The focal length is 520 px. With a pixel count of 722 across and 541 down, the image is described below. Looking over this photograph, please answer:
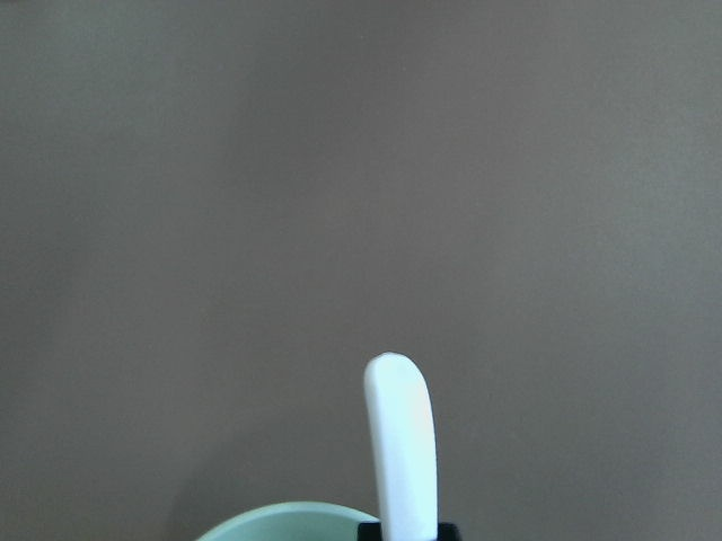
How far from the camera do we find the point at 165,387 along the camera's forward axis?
0.268 m

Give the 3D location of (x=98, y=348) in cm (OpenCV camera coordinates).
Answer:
(-14.1, 4.3, 28.0)

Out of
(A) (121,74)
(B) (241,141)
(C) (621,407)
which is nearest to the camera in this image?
(C) (621,407)

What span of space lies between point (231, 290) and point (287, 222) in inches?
1.87

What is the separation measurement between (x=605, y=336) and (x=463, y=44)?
7.31 inches

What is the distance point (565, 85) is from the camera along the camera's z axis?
291 millimetres

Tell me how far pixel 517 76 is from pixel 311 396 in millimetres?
210

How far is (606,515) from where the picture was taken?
0.727 feet

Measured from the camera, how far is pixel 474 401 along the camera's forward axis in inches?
9.61

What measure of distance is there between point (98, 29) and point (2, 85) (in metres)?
0.075

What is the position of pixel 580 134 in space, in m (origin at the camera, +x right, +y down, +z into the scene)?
(0.117, -0.072, 0.280)

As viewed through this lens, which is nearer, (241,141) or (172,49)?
(241,141)

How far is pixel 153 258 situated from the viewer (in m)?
0.292

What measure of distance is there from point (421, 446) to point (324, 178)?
0.616 feet

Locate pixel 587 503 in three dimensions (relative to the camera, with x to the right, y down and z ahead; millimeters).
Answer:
(97, 101, 224)

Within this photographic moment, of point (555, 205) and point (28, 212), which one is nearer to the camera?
point (555, 205)

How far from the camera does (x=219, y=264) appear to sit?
0.937 ft

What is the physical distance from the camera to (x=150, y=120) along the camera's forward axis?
32.4cm

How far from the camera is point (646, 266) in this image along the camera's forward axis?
0.253m

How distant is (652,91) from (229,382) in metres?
0.273

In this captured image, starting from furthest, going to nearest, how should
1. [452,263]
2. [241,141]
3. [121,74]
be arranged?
1. [121,74]
2. [241,141]
3. [452,263]

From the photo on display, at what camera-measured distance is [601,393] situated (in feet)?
0.779
